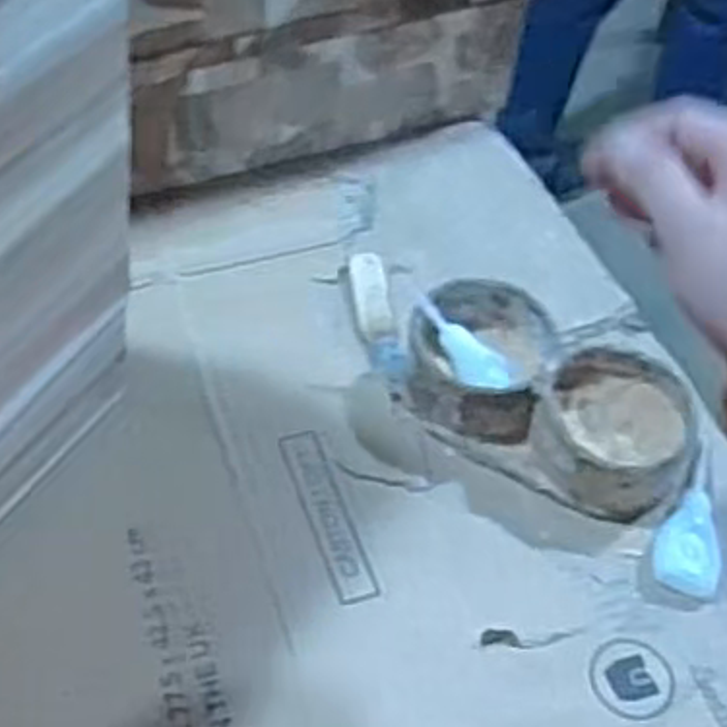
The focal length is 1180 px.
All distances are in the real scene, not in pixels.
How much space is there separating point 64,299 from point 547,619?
0.964 feet

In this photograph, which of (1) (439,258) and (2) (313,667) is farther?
(1) (439,258)

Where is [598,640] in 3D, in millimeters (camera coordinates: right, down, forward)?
(117, 140, 625)

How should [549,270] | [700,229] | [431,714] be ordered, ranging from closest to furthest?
[700,229]
[431,714]
[549,270]

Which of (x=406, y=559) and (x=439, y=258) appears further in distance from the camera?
(x=439, y=258)

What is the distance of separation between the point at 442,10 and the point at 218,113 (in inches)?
6.44

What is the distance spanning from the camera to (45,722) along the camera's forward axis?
0.577 meters

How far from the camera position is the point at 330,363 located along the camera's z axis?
720 millimetres

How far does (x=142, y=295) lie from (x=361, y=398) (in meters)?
0.153

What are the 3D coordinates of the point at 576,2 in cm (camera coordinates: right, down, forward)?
(29.5, -50.1, 165.6)

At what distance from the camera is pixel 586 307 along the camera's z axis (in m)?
0.754

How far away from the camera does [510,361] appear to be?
70.7 cm

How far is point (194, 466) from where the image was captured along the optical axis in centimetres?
67.0

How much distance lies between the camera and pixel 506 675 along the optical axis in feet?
1.987

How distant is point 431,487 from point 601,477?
0.092 m

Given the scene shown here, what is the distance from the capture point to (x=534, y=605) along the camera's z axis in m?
0.631

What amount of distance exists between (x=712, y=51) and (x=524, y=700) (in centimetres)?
113.4

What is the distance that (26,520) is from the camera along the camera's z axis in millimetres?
639

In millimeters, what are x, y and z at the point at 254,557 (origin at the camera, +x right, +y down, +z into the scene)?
(-59, 103, 638)

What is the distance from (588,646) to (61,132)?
366 mm

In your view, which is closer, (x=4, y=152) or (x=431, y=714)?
(x=4, y=152)

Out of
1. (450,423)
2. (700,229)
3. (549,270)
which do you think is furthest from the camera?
(549,270)

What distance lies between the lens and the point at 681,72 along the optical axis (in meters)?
1.559
